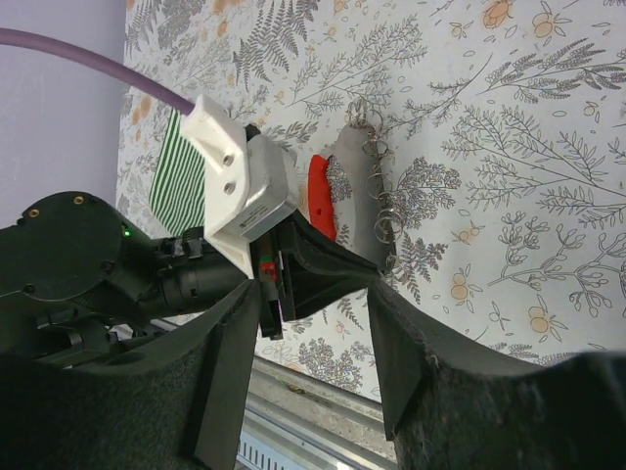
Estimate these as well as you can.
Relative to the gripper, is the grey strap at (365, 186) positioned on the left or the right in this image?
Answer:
right
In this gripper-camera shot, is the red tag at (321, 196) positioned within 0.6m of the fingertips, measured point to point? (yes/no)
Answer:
Yes
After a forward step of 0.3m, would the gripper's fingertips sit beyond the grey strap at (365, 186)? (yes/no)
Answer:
Yes
